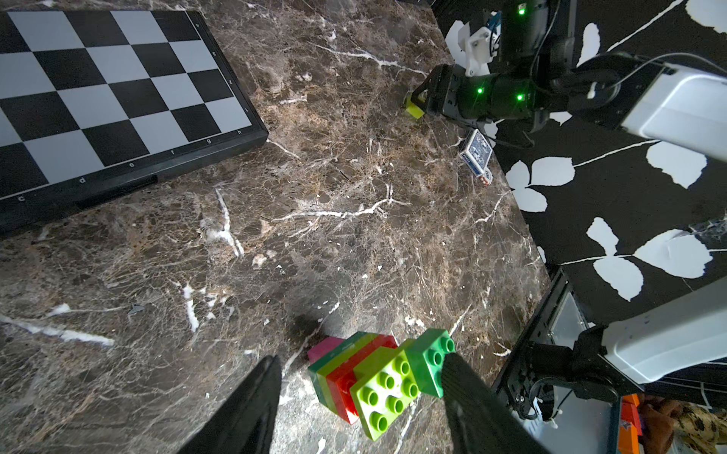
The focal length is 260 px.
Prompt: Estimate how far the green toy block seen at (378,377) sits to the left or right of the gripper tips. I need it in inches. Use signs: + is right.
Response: +0.6

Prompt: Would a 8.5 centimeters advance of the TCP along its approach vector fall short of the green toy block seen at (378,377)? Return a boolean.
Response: False

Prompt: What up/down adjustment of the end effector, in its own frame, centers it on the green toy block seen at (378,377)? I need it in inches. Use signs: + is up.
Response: -3.3

